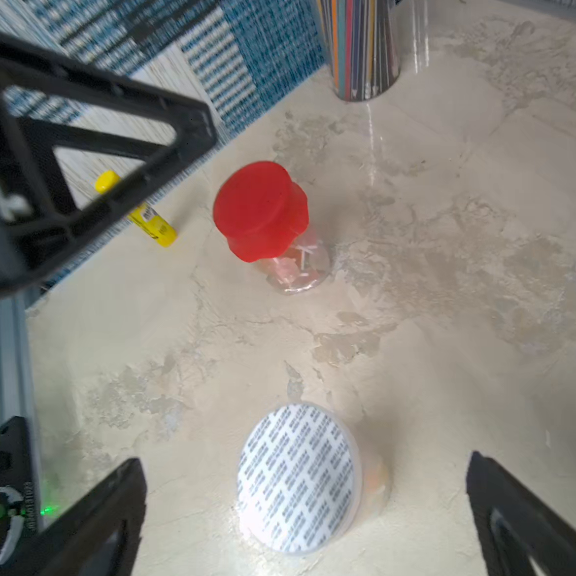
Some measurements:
Prompt: I need to center on the lid @ [260, 208]. Shift left or right?
Response: left

Prompt: Up or down, and how much, to bring the fingers in line with the lid @ [260, 208] in the wrist camera picture? In cm, please.
Response: 3.2 cm up

